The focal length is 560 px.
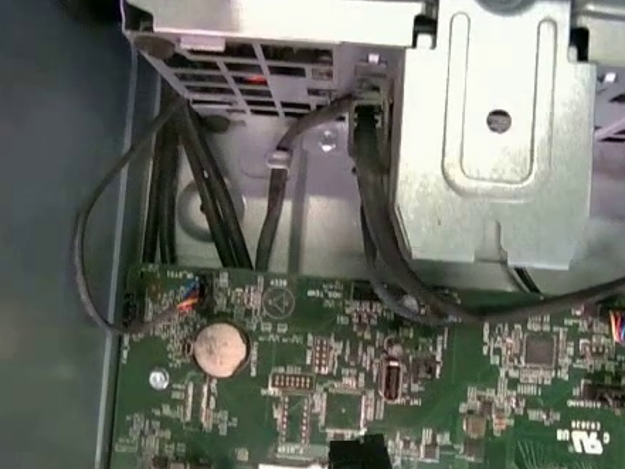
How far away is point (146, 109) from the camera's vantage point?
224 mm

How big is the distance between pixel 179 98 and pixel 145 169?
0.041m

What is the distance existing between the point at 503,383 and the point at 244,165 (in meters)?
0.137

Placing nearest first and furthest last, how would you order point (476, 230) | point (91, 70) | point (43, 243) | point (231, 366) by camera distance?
point (476, 230), point (43, 243), point (91, 70), point (231, 366)

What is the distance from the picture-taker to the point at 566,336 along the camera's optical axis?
21.5 centimetres

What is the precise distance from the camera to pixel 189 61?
16.8cm

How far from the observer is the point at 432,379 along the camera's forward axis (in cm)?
21.6

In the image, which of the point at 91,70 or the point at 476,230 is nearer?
the point at 476,230

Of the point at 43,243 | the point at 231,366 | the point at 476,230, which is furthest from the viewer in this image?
the point at 231,366

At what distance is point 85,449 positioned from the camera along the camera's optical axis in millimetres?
203

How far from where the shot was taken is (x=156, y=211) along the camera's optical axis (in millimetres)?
236

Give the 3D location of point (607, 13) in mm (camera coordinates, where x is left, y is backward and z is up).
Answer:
(-74, -138, 56)

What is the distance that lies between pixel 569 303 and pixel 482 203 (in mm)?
96

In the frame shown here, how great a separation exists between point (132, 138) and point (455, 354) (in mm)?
150

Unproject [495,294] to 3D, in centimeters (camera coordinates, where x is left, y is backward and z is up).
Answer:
(-7.1, -21.7, -2.3)

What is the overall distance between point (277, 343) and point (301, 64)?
10.8 centimetres

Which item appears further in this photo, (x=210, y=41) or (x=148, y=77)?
(x=148, y=77)

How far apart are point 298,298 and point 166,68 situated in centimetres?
9.7

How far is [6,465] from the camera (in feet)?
0.498

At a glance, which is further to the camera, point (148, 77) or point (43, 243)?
point (148, 77)

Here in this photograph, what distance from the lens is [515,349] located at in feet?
0.708

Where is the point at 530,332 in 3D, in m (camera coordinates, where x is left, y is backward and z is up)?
(-0.085, -0.216, -0.038)

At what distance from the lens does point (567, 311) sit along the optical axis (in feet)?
0.708
